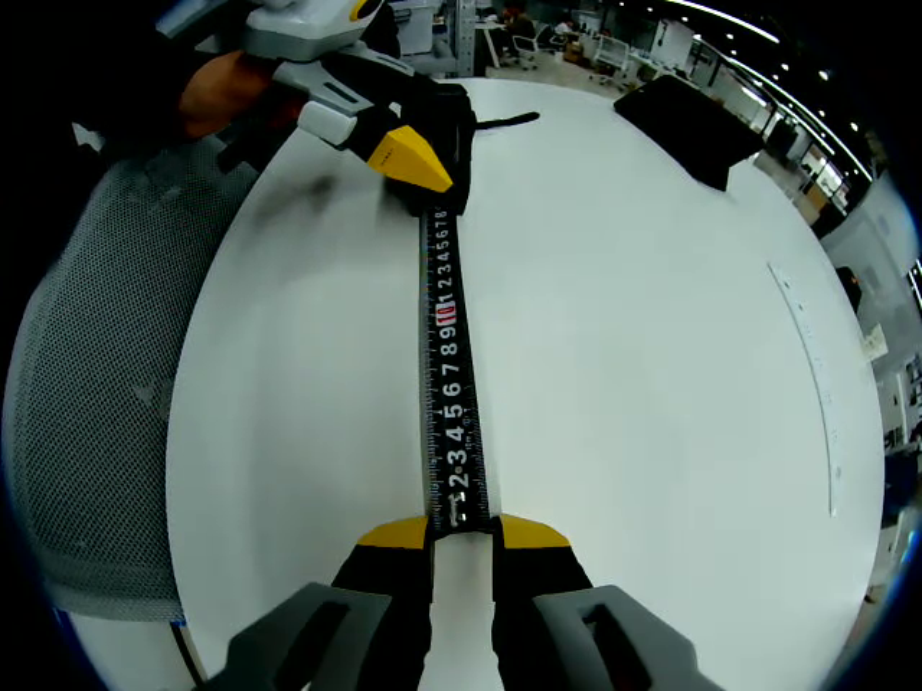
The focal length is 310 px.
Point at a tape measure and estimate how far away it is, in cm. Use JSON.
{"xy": [458, 510], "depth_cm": 10.8}
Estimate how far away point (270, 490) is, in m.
0.128
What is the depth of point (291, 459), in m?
0.134
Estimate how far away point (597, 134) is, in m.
0.253
